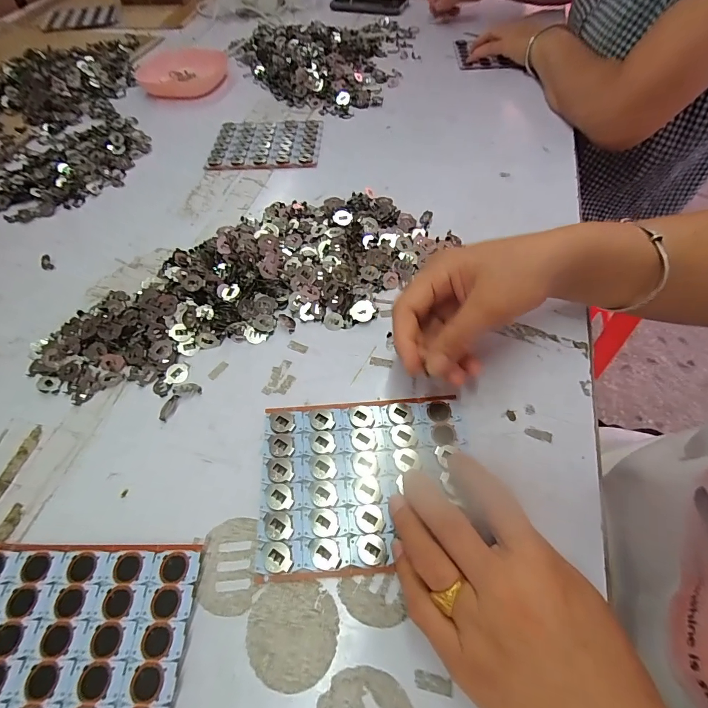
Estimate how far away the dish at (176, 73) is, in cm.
62.7
